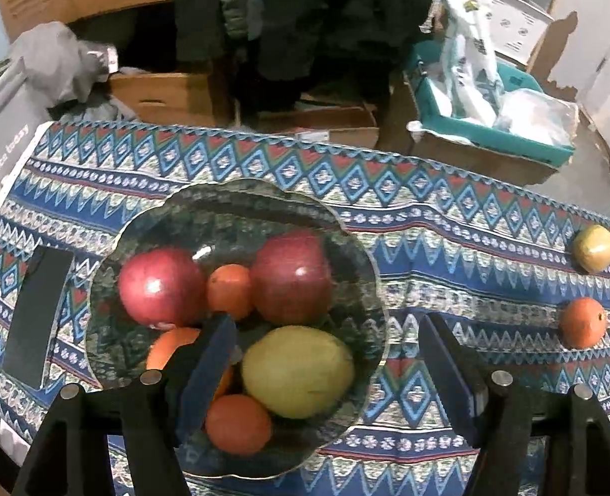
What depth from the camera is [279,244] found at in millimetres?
224

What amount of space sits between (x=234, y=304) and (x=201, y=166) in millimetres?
170

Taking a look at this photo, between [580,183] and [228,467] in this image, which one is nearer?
[228,467]

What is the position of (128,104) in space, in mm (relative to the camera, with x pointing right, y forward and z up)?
(-516, 706, 401)

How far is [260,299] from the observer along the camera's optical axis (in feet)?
0.722

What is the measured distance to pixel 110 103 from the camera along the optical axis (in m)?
0.655

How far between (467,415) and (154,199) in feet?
1.097

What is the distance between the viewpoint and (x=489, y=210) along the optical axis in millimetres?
308

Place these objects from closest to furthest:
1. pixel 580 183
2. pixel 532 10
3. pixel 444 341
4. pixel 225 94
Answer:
pixel 444 341 < pixel 532 10 < pixel 225 94 < pixel 580 183

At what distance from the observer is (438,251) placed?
0.268 metres

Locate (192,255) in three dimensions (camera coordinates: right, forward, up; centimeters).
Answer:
(-10.8, 28.0, -0.8)

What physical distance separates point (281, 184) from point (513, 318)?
11.22 inches

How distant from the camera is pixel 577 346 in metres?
0.230

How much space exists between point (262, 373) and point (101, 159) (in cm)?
33.0

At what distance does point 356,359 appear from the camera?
21.2cm

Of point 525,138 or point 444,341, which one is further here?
point 525,138

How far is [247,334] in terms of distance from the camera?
9.89 inches

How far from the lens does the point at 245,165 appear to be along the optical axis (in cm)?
31.8

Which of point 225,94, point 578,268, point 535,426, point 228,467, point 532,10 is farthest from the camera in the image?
point 225,94

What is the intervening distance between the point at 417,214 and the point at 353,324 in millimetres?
122

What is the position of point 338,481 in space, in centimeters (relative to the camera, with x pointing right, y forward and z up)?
(2.2, 19.1, -18.4)

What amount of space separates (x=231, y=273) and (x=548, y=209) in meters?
0.390

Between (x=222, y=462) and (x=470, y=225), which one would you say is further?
(x=470, y=225)
